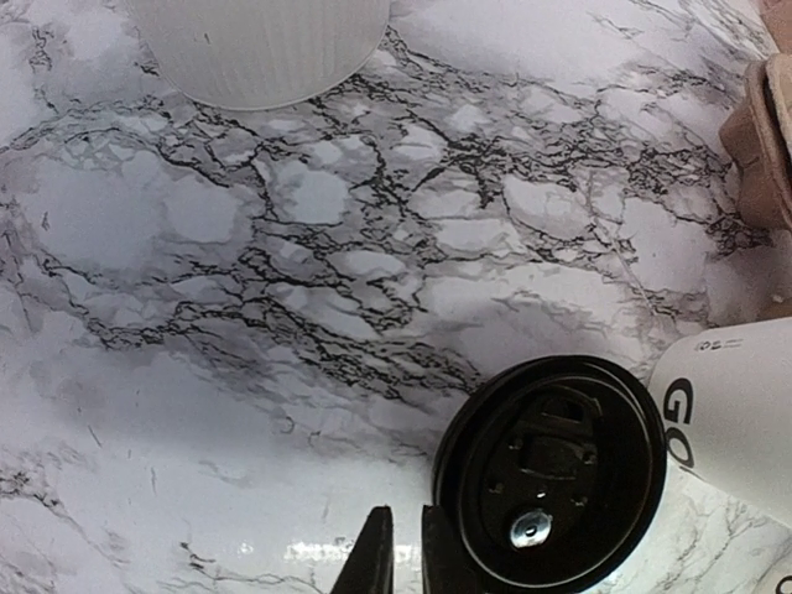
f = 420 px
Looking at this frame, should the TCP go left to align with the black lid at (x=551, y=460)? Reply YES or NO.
NO
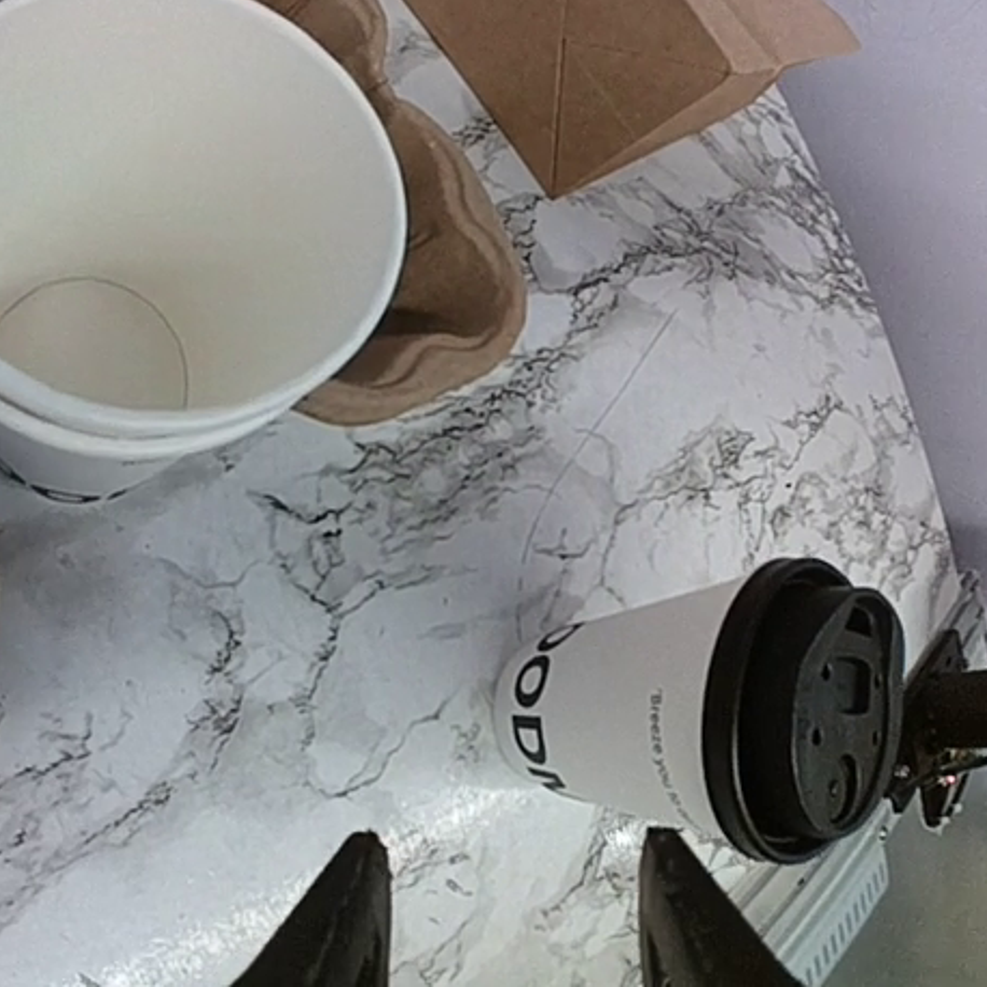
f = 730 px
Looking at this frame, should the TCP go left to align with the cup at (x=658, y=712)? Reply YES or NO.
NO
